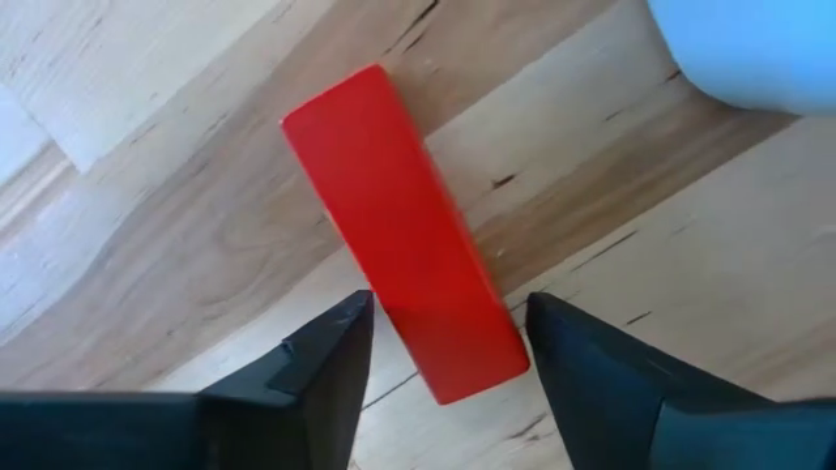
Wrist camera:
What's the overall length of the red bar in cm?
7.2

depth from camera for the red bar
Report lengths in cm.
8.8

Estimate the red bar's real width, not how big it looks in the image. Report lengths in cm.
2.4

